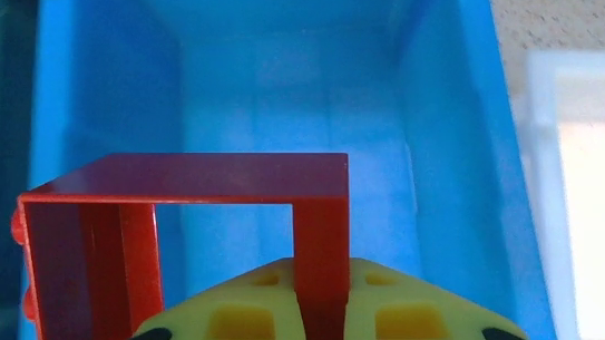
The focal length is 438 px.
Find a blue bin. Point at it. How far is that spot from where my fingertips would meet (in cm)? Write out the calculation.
Where the fingertips would meet: pixel (324, 281), depth ≈ 9.3 cm
Blue bin: pixel (450, 70), depth ≈ 16.1 cm
Forward = object depth − fingertip depth = 16.1 − 9.3 = 6.8 cm
Right of the fingertips ≈ 4.8 cm
Down from the fingertips ≈ -5.3 cm
Total distance = √(forward² + right² + down²) = √(6.8² + 4.8² + (-5.3)²) = 9.9 cm
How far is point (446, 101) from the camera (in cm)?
17.0
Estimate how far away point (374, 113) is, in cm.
24.7
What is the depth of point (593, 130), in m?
0.246
